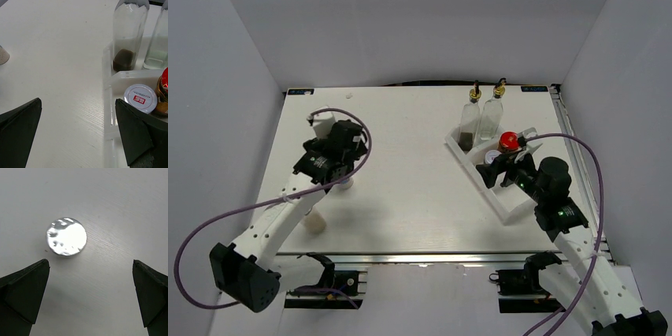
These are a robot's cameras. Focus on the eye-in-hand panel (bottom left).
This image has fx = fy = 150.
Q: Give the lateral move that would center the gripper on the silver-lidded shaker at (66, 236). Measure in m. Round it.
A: left: 0.04 metres
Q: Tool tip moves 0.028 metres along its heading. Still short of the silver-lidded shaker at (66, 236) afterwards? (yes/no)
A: yes
